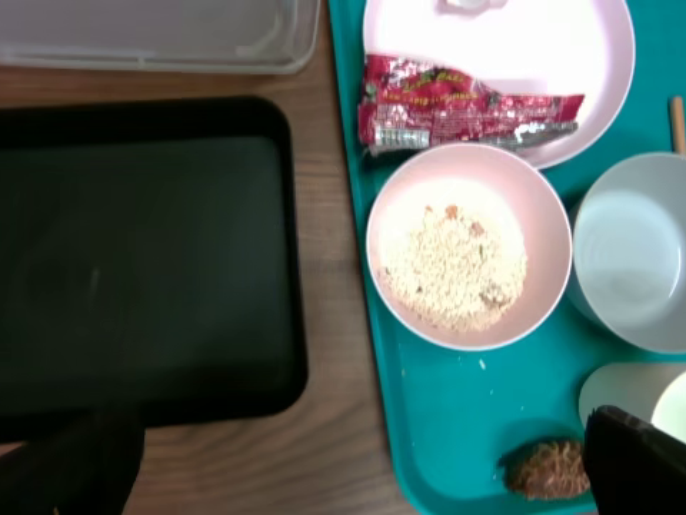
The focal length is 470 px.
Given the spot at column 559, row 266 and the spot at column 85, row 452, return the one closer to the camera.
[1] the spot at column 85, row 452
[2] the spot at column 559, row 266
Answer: [1] the spot at column 85, row 452
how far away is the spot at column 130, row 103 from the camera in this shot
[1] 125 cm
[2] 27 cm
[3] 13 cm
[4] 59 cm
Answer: [2] 27 cm
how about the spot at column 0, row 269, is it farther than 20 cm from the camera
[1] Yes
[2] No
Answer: [1] Yes
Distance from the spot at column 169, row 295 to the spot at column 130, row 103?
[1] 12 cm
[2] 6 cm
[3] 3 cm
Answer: [1] 12 cm
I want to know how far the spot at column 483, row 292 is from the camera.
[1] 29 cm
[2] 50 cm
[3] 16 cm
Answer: [1] 29 cm
